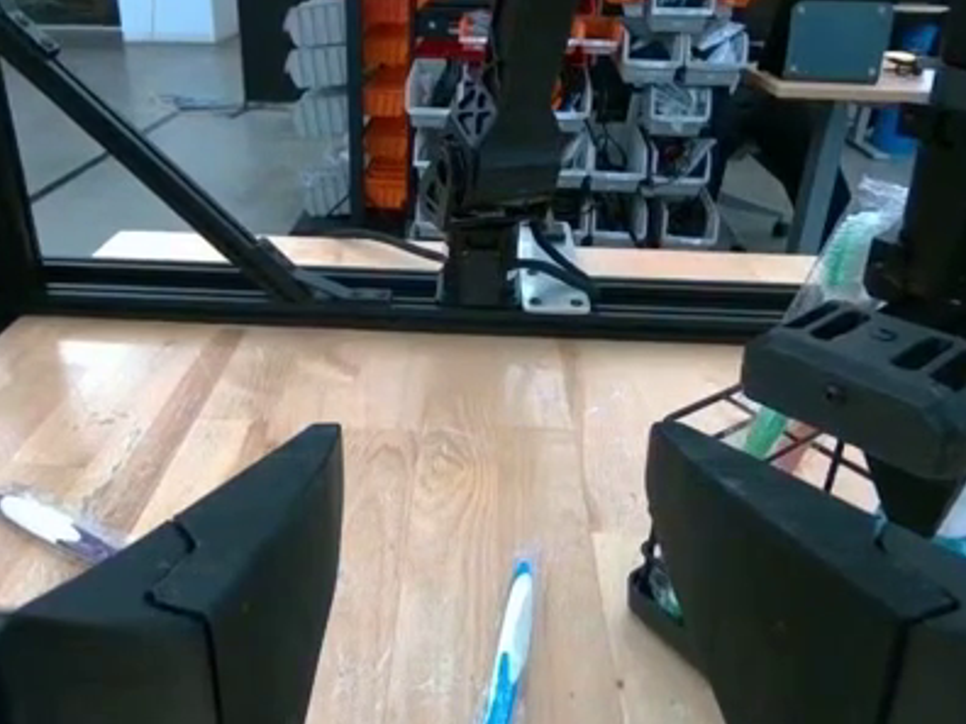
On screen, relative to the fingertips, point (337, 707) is lower.
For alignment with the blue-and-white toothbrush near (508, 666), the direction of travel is right.
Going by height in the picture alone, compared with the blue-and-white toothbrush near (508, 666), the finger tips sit higher.
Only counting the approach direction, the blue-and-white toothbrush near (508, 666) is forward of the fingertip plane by 154 mm.
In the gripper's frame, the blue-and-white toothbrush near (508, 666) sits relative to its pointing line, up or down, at 188 mm down.
